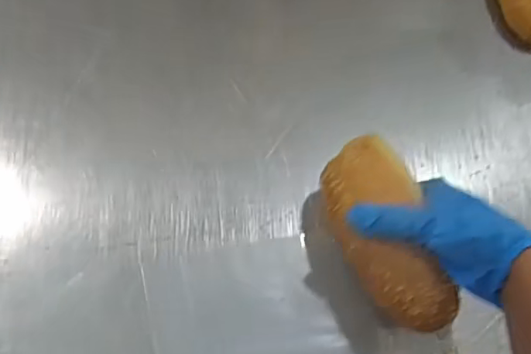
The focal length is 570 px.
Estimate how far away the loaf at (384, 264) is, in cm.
44.8
